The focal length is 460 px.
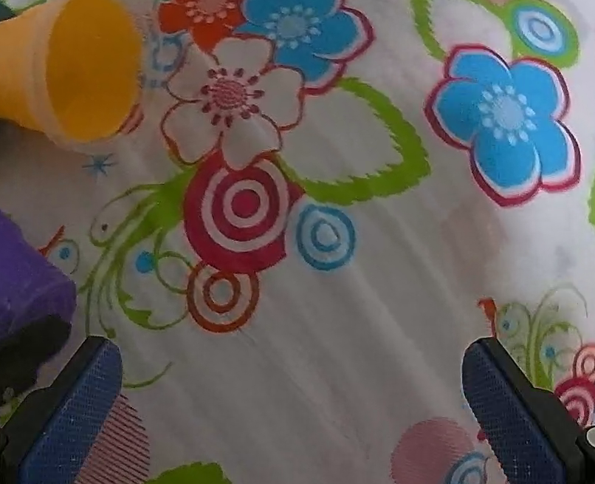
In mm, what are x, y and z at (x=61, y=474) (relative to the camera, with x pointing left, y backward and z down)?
(49, -78, 50)

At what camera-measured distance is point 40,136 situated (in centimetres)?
20.6

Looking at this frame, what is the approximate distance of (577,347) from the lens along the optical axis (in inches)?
6.47

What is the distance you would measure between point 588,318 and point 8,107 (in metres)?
0.270

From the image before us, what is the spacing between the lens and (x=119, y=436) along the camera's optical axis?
0.553ft

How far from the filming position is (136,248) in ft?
0.615

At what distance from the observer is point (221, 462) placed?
164 mm

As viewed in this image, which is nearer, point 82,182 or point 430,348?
point 430,348

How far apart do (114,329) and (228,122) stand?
4.07 inches

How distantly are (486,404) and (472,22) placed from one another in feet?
0.632

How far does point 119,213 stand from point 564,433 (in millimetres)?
185

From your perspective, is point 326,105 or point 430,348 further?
point 326,105

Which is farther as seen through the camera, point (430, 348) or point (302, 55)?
point (302, 55)

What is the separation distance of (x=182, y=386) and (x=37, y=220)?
0.351 feet

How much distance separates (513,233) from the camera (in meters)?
0.178

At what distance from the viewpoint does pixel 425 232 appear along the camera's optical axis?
0.594ft

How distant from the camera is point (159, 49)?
0.698 ft

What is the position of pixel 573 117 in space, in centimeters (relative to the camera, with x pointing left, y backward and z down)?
(-13.8, -19.0, -6.0)

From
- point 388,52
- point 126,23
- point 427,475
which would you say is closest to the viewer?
point 427,475

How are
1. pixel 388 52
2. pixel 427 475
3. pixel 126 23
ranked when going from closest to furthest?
1. pixel 427 475
2. pixel 126 23
3. pixel 388 52

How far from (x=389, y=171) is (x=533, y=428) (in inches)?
5.11

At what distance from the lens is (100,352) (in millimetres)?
104

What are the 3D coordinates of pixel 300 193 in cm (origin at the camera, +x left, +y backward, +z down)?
(-0.1, -18.7, -2.0)
